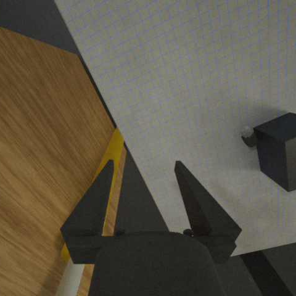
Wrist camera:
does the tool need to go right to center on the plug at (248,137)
Yep

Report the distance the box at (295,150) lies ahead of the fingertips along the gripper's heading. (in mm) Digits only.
34

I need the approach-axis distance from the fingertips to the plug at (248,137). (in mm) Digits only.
79

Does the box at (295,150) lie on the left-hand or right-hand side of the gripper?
right

